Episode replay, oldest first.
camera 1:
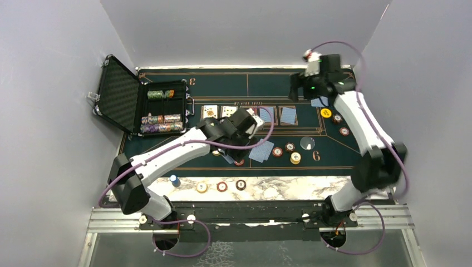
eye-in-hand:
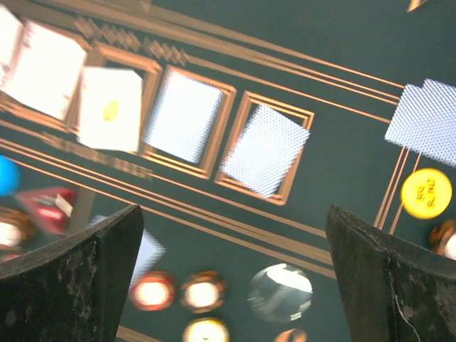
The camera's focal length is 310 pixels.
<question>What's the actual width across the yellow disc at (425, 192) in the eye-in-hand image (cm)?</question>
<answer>5.2</answer>
